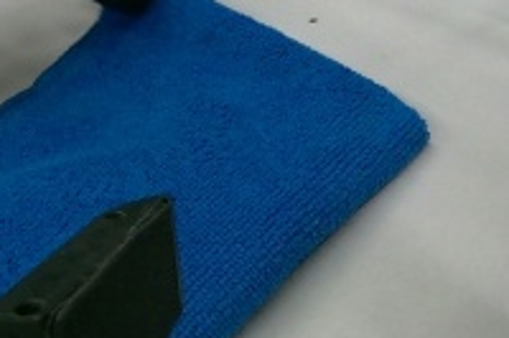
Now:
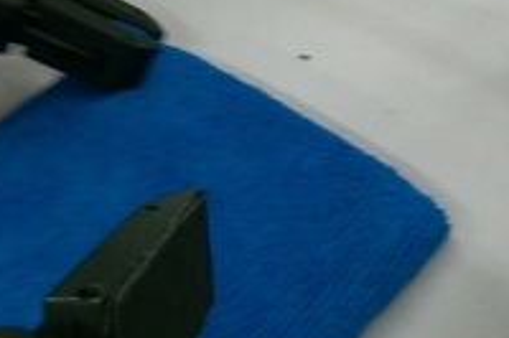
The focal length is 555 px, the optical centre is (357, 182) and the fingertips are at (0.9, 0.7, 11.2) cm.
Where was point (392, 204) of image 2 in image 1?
[383, 112]
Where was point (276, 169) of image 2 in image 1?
[288, 87]
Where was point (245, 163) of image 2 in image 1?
[262, 86]
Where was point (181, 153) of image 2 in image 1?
[209, 83]
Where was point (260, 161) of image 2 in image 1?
[275, 82]
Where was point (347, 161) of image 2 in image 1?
[348, 79]
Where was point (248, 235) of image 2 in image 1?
[266, 132]
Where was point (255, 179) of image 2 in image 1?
[273, 102]
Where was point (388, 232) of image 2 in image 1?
[379, 132]
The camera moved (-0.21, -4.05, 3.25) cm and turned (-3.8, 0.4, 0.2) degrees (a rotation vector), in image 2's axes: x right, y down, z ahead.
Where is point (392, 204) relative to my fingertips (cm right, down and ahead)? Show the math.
Same point in image 1: (383, 112)
Lens distortion: small
With the camera's turn undone = (383, 112) rotated by (3.8, -0.4, -0.2) degrees = (379, 74)
Shift in y = 74 - 204 = -130 px
Pixels from centre = 74 - 182 = -108 px
Depth = (focal length * move down - pixels from centre * move ahead) / shift = (555 * (-4.05) - (-108) * 3.25) / (-130) = (-2247.75 - (-351)) / (-130) = -1896.75 / (-130) = 14.6 cm
Right of the camera = (x - centre x) * depth / focal length = (392 - 357) * 14.6 / 555 = 0.9 cm
Down from the camera = (y - centre y) * depth / focal length = (204 - 182) * 14.6 / 555 = 0.6 cm
From the fingertips = (right, down, depth) - fingertips = (0.9, 0.6, 14.6) - (0.9, 0.7, 11.2) = (0.0, -0.1, 3.4) cm
Is that point where the fingertips would close? no
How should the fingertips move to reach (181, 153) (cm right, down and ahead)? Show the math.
Same point in image 1: (209, 83)
Lens distortion: small
With the camera's turn undone = (209, 83) rotated by (3.8, -0.4, -0.2) degrees = (202, 45)
Shift in y = 45 - 153 = -108 px
Pixels from centre = 45 - 182 = -137 px
Depth = (focal length * move down - pixels from centre * move ahead) / shift = (555 * (-4.05) - (-137) * 3.25) / (-108) = (-2247.75 - (-445.25)) / (-108) = -1802.5 / (-108) = 16.7 cm
Right of the camera = (x - centre x) * depth / focal length = (181 - 357) * 16.7 / 555 = -5.3 cm
Down from the camera = (y - centre y) * depth / focal length = (153 - 182) * 16.7 / 555 = -0.9 cm
From the fingertips = (right, down, depth) - fingertips = (-5.3, -0.9, 16.7) - (0.9, 0.7, 11.2) = (-6.2, -1.6, 5.5) cm
Is that point where the fingertips would close? no
